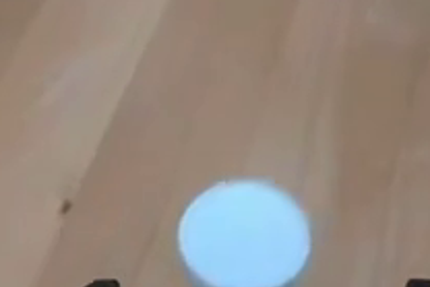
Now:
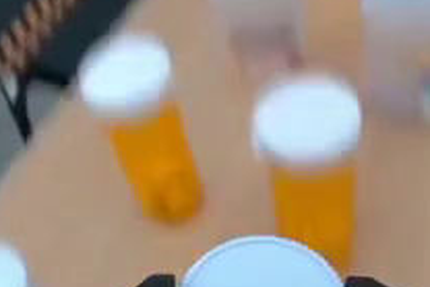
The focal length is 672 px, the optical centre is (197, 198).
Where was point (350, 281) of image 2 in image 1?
on the gripper
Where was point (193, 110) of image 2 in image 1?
out of view
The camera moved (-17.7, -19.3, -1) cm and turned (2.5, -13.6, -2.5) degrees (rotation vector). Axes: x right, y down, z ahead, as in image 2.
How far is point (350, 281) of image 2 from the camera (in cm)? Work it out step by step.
Same point in image 1: it moves with the camera, so can't triangulate
Estimated depth ~ 10.5 cm
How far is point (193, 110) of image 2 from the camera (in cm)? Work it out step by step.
Same point in image 1: out of view, so can't triangulate
Estimated depth ~ 25.3 cm
